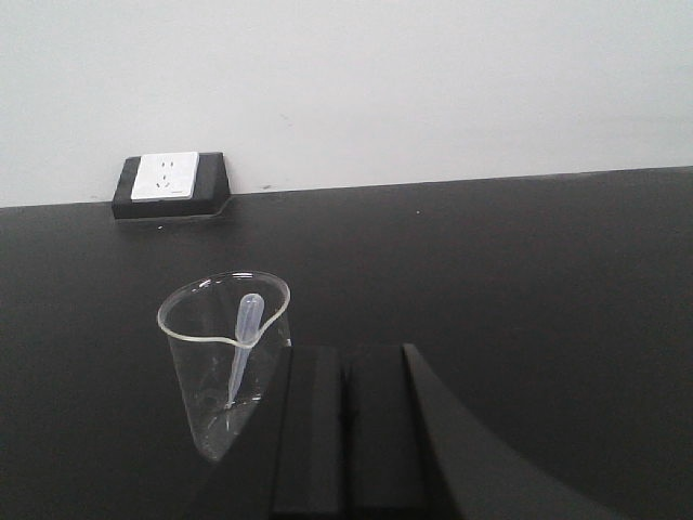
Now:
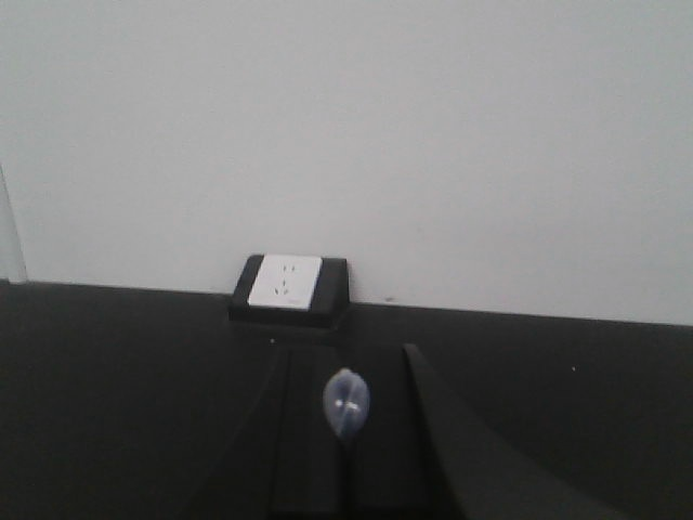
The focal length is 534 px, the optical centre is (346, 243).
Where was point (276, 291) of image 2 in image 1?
[158, 185]
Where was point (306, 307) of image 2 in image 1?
[189, 195]
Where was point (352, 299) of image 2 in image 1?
[232, 191]
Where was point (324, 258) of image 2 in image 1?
[200, 153]
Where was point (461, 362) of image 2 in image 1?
[331, 220]
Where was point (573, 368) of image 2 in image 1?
[419, 213]
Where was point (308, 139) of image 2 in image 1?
[170, 35]
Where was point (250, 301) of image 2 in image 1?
[133, 197]
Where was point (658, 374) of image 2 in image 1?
[482, 207]
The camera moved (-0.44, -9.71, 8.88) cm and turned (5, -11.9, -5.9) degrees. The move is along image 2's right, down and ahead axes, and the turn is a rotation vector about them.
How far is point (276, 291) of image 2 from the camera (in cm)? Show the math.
In image 1: (158, 185)
Lens distortion: small
Corrected for the turn = (158, 185) rotated by (-5, 11.9, 5.9) degrees = (281, 221)
Disparity in y = 221 - 291 = -70 px
Pixels from centre = 221 - 243 = -22 px
Depth = (focal length * move down - pixels from centre * move ahead) / disparity = (534 * (-9.71) - (-22) * 8.88) / (-70) = (-5185.14 - (-195.36)) / (-70) = -4989.78 / (-70) = 71.3 cm
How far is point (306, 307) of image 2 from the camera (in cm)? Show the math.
In image 1: (189, 195)
Lens distortion: small
Corrected for the turn = (189, 195) rotated by (-5, 11.9, 5.9) degrees = (308, 233)
Disparity in y = 233 - 307 = -74 px
Pixels from centre = 233 - 243 = -10 px
Depth = (focal length * move down - pixels from centre * move ahead) / disparity = (534 * (-9.71) - (-10) * 8.88) / (-74) = (-5185.14 - (-88.8)) / (-74) = -5096.34 / (-74) = 68.9 cm
